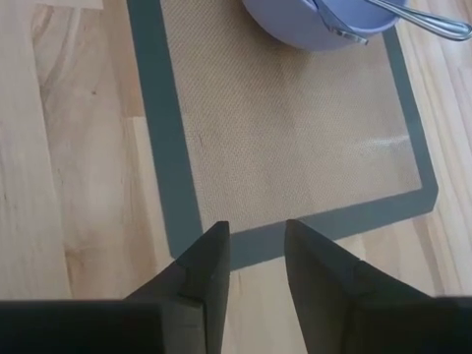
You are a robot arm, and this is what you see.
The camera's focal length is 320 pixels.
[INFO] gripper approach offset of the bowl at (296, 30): 152 millimetres
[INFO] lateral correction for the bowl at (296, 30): right
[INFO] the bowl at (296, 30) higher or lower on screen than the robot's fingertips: higher
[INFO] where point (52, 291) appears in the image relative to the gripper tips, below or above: below
